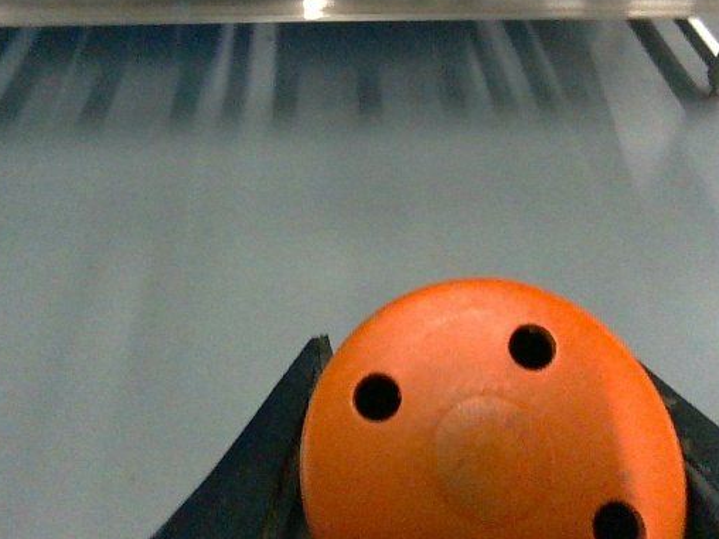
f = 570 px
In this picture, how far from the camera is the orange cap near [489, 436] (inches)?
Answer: 2.6 inches
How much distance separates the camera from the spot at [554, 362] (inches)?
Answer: 2.7 inches
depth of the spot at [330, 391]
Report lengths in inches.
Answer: 2.8 inches
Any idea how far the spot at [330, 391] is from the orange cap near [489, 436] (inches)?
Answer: 0.8 inches
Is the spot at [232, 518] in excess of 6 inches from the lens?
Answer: no
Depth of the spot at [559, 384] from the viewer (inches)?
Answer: 2.7 inches
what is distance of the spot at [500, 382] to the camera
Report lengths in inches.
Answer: 2.7 inches
